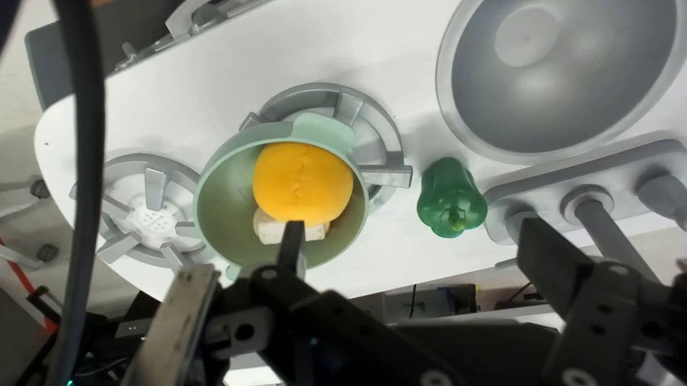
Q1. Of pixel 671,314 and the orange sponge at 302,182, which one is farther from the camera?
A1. The orange sponge at 302,182

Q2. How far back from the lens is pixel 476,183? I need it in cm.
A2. 33.0 cm

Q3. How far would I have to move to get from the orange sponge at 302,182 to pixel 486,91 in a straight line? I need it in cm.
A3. 15.6 cm

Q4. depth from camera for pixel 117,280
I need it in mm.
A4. 1747 mm

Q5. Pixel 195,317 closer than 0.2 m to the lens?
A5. Yes

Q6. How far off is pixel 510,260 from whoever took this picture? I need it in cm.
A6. 37.3 cm

